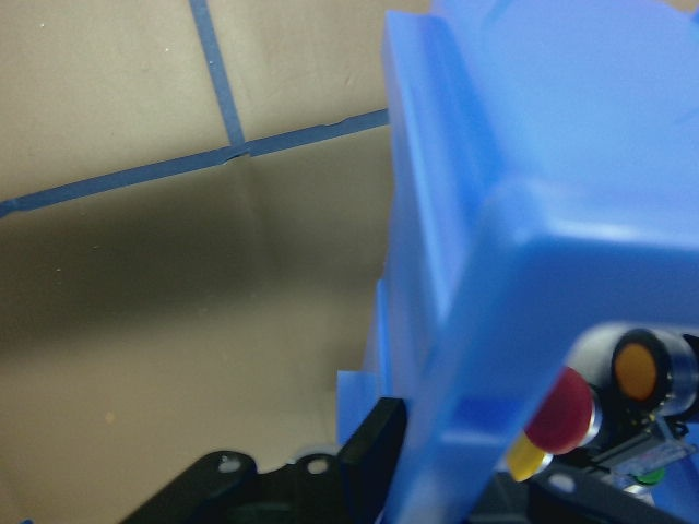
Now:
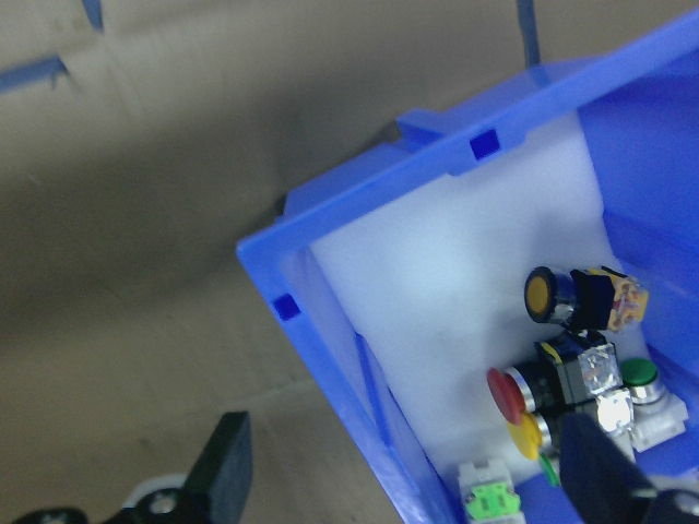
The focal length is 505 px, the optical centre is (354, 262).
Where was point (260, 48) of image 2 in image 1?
out of view
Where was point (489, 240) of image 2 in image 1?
out of view
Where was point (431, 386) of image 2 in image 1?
out of view
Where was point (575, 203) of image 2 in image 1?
out of view
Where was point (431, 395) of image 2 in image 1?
out of view
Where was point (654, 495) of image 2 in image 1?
on the gripper
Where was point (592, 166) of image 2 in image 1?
out of view
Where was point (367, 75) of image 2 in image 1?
out of view
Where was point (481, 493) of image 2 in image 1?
out of view
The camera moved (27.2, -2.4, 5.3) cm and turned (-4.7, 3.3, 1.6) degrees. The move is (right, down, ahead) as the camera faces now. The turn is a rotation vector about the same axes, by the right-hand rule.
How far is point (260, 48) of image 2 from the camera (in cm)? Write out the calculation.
In image 1: out of view, so can't triangulate
Depth ≈ 28.5 cm
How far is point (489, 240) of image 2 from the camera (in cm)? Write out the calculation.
In image 1: out of view, so can't triangulate
Depth ≈ 33.1 cm
